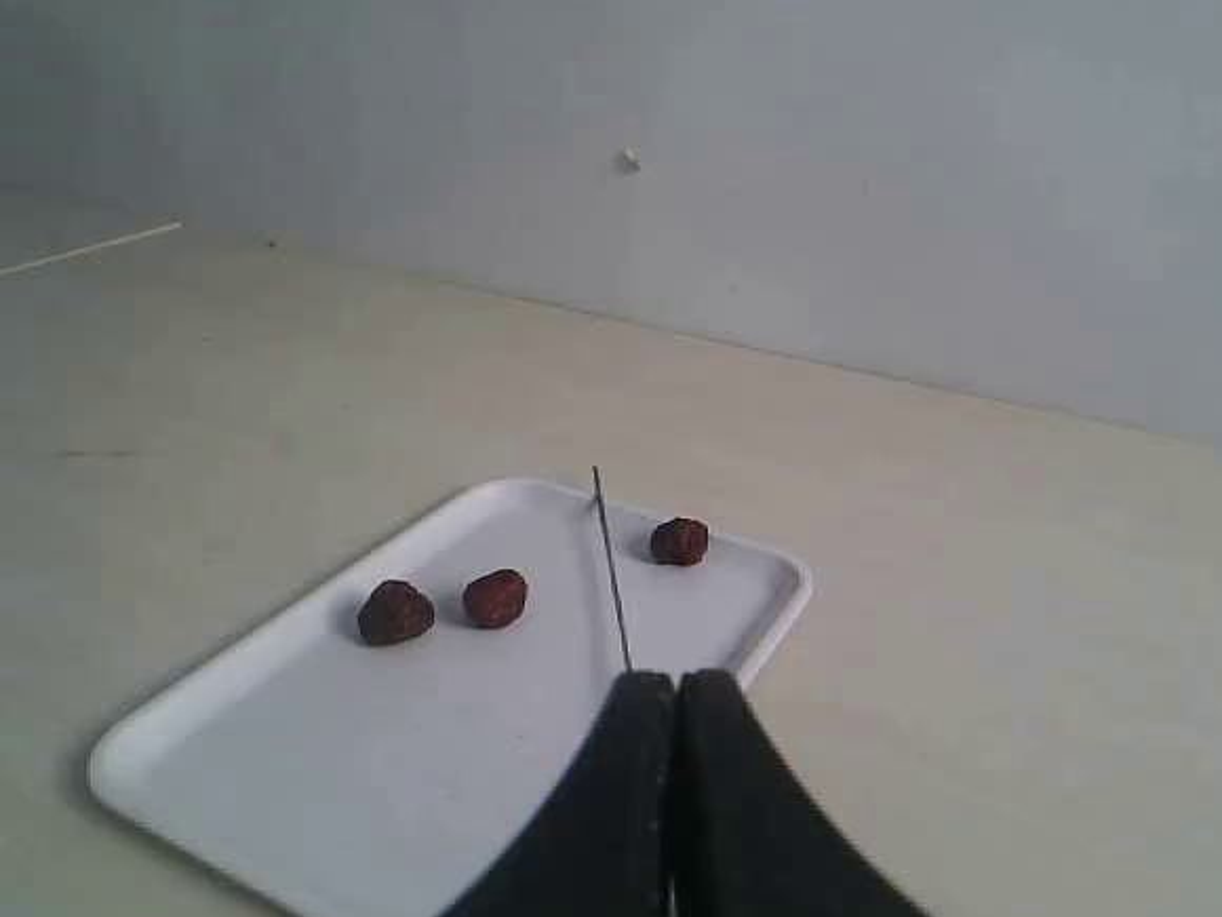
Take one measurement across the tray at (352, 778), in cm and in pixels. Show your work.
Actual size ≈ 18.8 cm
Opposite edges: (212, 864), (607, 596)
Apparent size = sqrt((607 - 212)^2 + (864 - 596)^2) = 477 px
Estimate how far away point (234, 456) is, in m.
0.579
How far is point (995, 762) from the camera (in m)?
0.385
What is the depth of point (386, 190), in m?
0.826
